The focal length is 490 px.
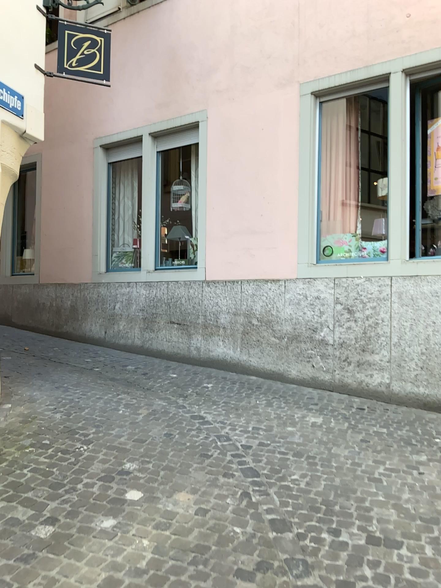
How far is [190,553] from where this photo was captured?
2293 millimetres

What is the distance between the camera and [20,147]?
14.2ft

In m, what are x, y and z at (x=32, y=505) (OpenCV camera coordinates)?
(-1.03, 1.15, 2.67)

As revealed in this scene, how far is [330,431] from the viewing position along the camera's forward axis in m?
4.03

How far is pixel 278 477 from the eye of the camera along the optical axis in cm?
314

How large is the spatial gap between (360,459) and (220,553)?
1505 mm

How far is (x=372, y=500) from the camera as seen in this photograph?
9.31 ft

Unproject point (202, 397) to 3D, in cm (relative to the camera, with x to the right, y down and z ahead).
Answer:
(-19, 104, 488)

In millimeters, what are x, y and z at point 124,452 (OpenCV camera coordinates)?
(-676, 1113, 3420)

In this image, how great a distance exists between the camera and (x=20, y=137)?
434 cm

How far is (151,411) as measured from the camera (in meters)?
4.34

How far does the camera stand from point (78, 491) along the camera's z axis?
283cm

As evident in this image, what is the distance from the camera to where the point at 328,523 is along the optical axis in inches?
102

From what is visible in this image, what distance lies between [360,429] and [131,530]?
2309 millimetres

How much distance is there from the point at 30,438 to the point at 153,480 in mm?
1132
